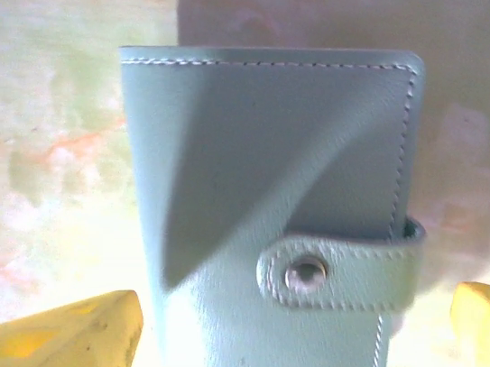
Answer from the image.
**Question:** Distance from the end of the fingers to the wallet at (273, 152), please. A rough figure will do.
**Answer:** Approx. 4 cm

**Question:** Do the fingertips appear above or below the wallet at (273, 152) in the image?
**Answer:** Below

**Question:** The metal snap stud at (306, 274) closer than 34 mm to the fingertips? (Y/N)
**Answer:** Y

